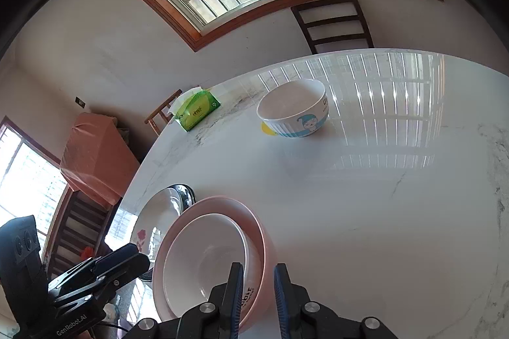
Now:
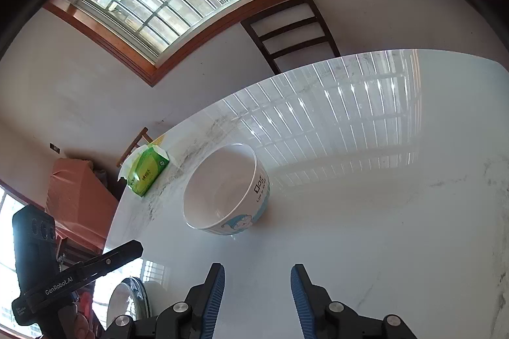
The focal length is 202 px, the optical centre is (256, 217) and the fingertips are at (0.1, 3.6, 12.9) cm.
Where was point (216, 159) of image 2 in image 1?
[286, 88]
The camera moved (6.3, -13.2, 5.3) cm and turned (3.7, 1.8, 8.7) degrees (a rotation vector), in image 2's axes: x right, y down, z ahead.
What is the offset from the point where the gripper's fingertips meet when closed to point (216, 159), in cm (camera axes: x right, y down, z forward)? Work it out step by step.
In image 1: (286, 88)
Lens distortion: too large to triangulate
Depth ≈ 26.0 cm
Right of the camera ≈ -5.3 cm
Down from the camera ≈ -7.9 cm
Offset = (right, down, depth) - fingertips = (-5.3, -7.9, 26.0) - (0.1, 3.6, 12.9) = (-5.4, -11.5, 13.1) cm
Between the fingers? no
